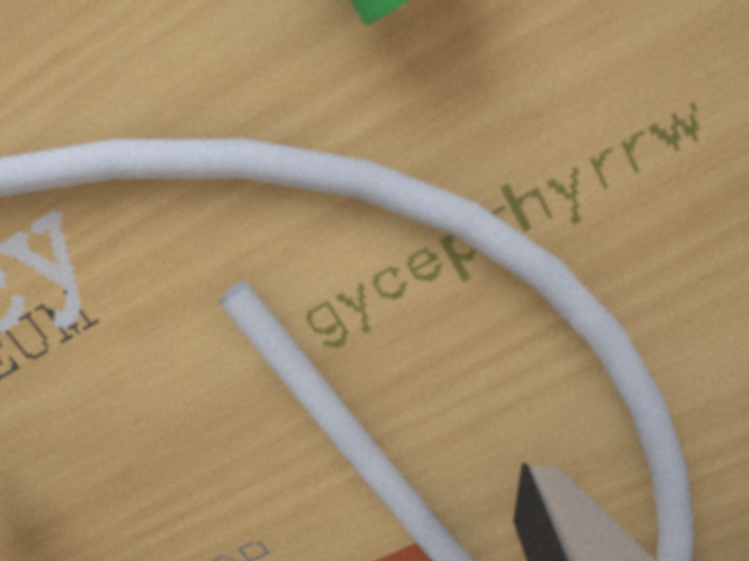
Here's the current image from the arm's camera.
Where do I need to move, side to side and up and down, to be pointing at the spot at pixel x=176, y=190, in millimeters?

left 11, up 56

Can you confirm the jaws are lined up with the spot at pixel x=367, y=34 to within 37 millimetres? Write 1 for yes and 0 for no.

0

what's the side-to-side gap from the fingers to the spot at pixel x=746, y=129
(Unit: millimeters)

right 80

